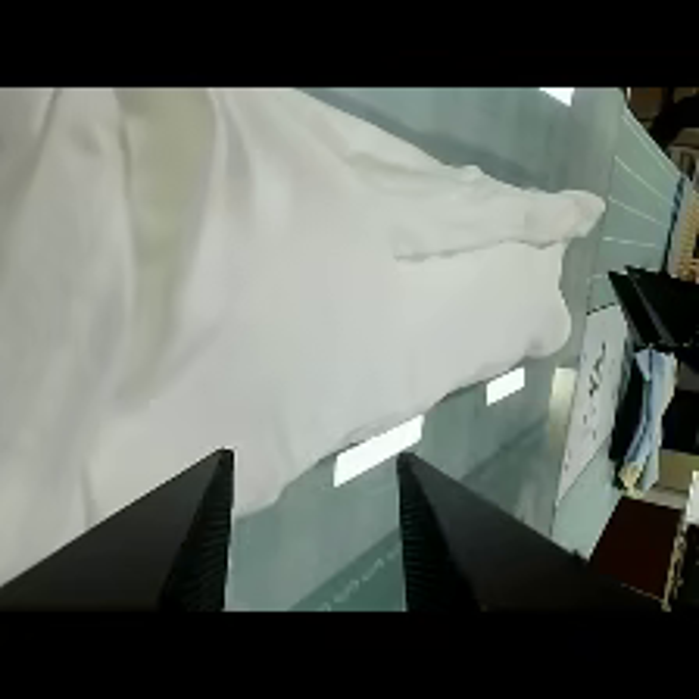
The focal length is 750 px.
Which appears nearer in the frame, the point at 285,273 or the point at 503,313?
the point at 285,273

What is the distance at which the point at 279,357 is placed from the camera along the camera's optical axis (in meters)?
0.33

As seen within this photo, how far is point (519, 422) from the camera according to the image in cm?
72.1

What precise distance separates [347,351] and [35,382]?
18.7 cm

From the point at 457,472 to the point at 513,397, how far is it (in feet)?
0.45

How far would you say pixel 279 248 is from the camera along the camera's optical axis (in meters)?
0.31

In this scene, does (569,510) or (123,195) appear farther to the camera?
(569,510)

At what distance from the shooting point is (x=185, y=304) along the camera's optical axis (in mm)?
267

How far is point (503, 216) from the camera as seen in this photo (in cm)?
54.3

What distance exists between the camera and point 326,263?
345 millimetres

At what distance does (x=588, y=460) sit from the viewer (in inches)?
46.50

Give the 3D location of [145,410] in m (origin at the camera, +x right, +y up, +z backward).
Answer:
(-0.063, -0.017, -0.260)

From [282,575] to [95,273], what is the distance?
19.8 centimetres

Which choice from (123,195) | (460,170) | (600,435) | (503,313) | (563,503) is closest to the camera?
(123,195)

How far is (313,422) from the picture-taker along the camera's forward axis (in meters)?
0.36

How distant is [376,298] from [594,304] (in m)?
0.65

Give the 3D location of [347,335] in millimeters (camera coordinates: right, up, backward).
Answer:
(11, 13, -376)

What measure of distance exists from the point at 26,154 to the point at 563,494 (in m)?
0.94

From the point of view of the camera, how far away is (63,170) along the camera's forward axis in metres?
0.21

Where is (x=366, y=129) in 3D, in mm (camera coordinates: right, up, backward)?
(19, 109, -353)

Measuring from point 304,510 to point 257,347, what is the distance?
104 mm

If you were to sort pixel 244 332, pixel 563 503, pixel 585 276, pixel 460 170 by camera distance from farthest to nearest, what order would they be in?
pixel 563 503, pixel 585 276, pixel 460 170, pixel 244 332
